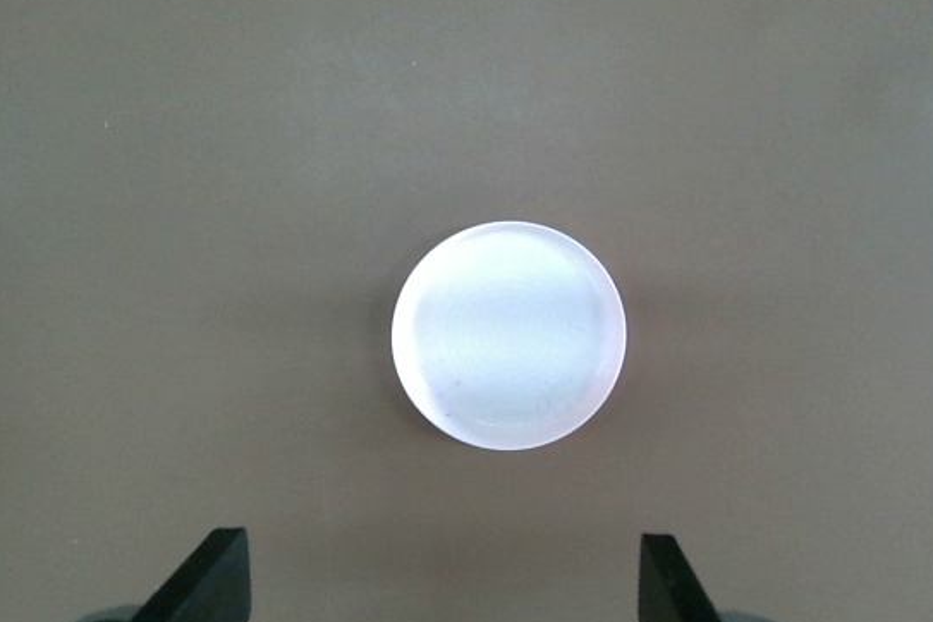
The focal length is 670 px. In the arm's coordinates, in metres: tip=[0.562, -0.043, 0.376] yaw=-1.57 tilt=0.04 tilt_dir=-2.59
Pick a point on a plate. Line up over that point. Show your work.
Plate: at (511, 325)
Going straight down, the gripper lands at: (466, 313)
Gap right in the image ≈ 0.035 m
Gap up in the image ≈ -0.010 m
Image right, in the arm's axes = (cos(yaw), sin(yaw)) = (cos(-1.57), sin(-1.57)) = (0.001, -1.000)
Image up, in the arm's axes = (-sin(yaw), cos(yaw)) = (1.000, 0.001)
Move = gap right × image right + gap up × image up = 0.035 × (0.001, -1.000) + (-0.010) × (1.000, 0.001) = (-0.010, -0.035) m
New position = tip + move = (0.562, -0.043) + (-0.010, -0.035) = (0.552, -0.078) m
Distance to move = √((-0.010)² + (-0.035)²) = 0.036 m
Lined up before the move (within 0.02 m)? 0.036 ≥ 0.02, so no
